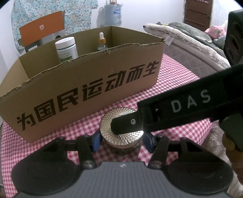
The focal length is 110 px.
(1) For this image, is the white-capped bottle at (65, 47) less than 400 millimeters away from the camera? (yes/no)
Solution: Yes.
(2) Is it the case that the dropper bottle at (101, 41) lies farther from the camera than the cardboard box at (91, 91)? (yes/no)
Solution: Yes.
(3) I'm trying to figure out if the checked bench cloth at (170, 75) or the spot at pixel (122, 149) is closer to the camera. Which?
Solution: The spot at pixel (122, 149).
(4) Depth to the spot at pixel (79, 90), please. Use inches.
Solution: It's about 6.2 inches away.
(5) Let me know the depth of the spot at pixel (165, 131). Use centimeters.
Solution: 18.1 centimeters.
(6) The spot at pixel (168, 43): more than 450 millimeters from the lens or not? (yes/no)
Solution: Yes.
